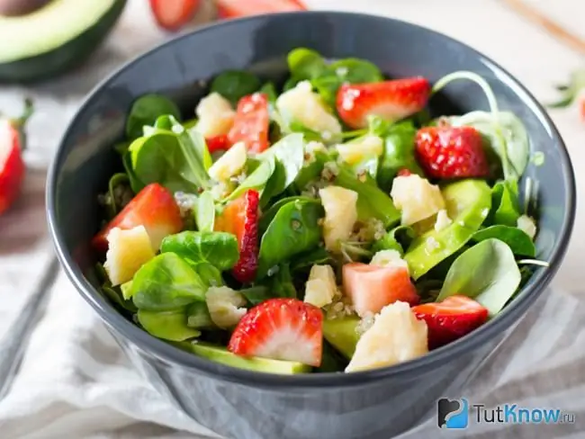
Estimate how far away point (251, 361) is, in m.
0.35
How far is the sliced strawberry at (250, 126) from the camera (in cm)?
42.8
